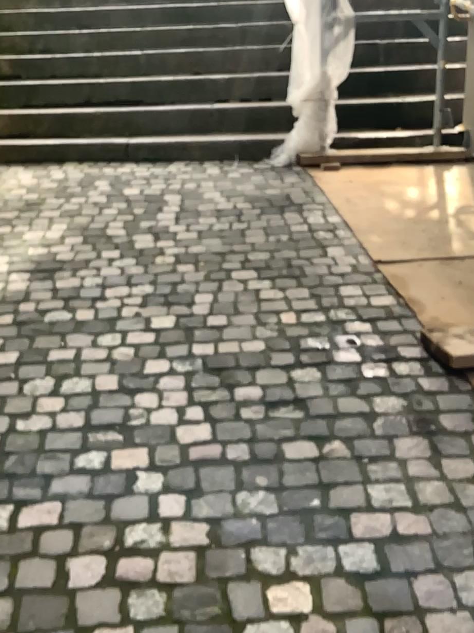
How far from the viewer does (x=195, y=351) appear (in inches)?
108

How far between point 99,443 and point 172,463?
0.23m

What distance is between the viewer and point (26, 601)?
1.74 metres

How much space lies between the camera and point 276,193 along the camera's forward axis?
4.26 meters

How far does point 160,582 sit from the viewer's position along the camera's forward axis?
179 cm

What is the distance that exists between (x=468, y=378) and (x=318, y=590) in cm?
103

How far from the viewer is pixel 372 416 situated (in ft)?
7.74

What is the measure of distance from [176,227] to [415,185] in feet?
4.30

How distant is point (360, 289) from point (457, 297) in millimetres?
354

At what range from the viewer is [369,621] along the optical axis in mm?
1679

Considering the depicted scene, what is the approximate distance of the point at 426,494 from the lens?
2035mm

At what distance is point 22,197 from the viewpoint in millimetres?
4323

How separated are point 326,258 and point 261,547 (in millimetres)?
1766

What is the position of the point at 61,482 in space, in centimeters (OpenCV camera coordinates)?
(-45, 42, 211)

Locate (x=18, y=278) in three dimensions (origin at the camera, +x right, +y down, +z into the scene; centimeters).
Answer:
(-88, -15, 333)

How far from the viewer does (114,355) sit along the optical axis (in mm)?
2723

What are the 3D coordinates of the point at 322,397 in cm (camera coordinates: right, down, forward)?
(25, 24, 246)
